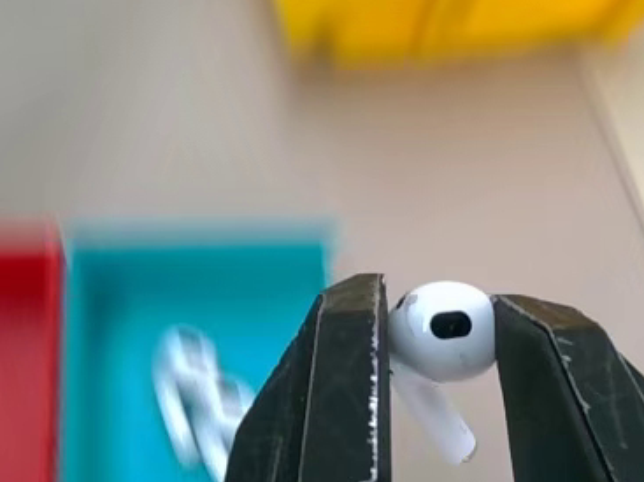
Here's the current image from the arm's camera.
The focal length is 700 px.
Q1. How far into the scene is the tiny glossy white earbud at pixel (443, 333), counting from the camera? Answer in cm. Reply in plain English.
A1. In this image, the depth of the tiny glossy white earbud at pixel (443, 333) is roughly 9.6 cm.

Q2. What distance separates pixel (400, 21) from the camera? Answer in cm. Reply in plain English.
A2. Pixel (400, 21) sits 24.0 cm from the camera.

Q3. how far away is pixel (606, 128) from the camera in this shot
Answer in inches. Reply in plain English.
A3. The range from the camera to pixel (606, 128) is 10.9 in.

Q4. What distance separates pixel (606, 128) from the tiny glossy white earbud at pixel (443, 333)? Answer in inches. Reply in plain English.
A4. Between pixel (606, 128) and the tiny glossy white earbud at pixel (443, 333), the distance is 8.5 in.

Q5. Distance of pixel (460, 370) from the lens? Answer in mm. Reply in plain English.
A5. Measured from the camera, pixel (460, 370) is 98 mm away.

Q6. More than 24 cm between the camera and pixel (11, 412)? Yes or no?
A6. no

